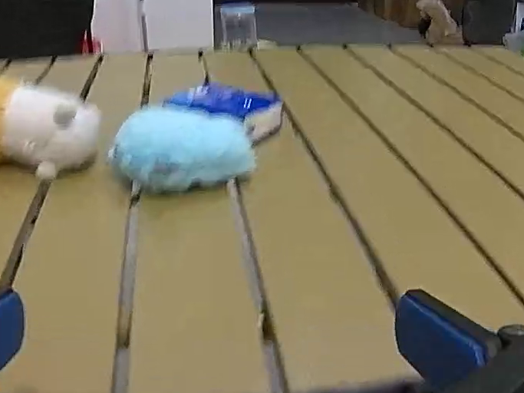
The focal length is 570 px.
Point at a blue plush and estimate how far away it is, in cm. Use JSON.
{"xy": [161, 147], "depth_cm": 32.9}
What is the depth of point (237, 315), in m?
0.235
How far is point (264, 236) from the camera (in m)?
0.291
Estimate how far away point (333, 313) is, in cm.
23.1
